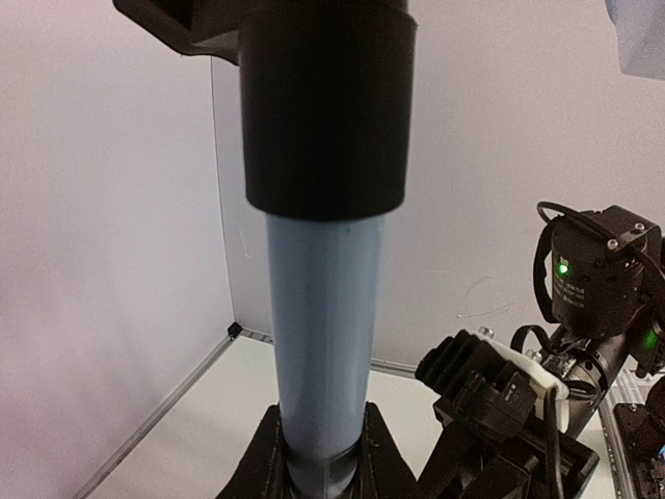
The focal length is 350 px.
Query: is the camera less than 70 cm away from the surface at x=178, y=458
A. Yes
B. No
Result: A
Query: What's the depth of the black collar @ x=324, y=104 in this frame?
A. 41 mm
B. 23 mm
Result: A
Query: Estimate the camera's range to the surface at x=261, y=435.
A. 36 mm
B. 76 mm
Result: B
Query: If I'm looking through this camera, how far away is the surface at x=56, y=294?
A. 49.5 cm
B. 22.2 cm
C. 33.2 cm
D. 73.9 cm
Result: C
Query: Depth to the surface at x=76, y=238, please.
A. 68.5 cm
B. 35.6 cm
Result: B
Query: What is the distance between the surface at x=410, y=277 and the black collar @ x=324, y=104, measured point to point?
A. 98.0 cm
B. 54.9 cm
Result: B
